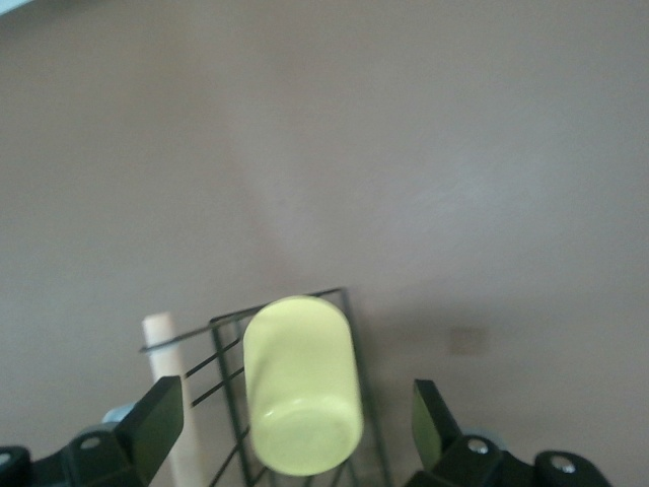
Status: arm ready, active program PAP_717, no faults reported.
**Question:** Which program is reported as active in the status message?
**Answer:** The active program is PAP_717.

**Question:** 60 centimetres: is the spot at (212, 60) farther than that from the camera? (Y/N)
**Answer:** N

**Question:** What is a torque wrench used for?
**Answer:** Tightening fasteners to a set torque

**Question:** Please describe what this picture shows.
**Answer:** The picture shows a pale yellow cup on a dark wire rack in front of a plain greyish surface, with a white rod-like object to the left and two dark gripper fingers at the lower edge.

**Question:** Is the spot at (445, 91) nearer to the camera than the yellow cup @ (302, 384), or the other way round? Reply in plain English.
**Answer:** I'd say the yellow cup @ (302, 384).

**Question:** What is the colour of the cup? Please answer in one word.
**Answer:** Yellow

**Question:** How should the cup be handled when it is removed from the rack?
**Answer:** Grip it gently by its sides and lift it clear of the wires.

